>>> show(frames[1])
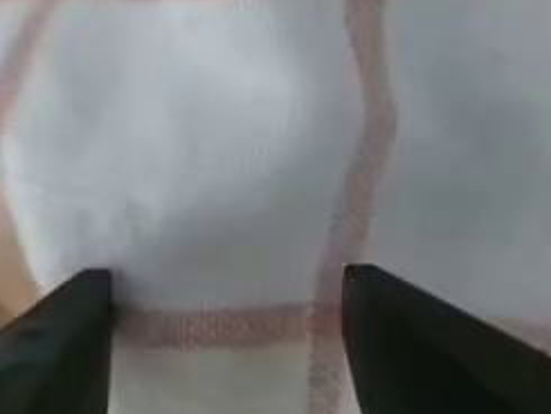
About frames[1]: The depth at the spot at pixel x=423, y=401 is 84 mm.
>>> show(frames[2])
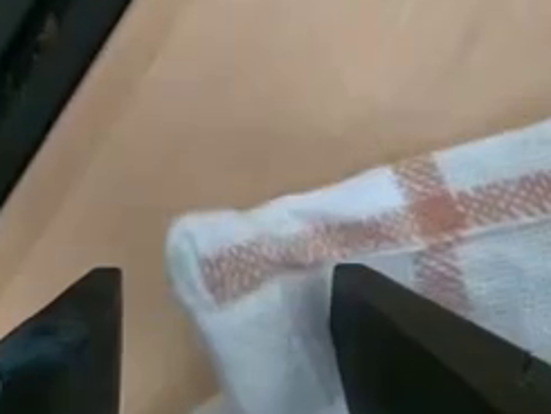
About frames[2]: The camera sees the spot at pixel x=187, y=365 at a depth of 123 mm.
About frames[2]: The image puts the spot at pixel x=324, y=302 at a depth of 110 mm.
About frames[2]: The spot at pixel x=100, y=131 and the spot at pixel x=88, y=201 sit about 12 mm from each other.
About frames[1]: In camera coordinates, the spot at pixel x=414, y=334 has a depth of 86 mm.
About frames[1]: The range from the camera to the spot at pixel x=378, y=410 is 97 mm.
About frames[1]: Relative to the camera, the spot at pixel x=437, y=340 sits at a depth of 83 mm.
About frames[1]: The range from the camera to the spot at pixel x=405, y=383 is 88 mm.
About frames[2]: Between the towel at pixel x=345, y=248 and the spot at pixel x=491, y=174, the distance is 23 mm.
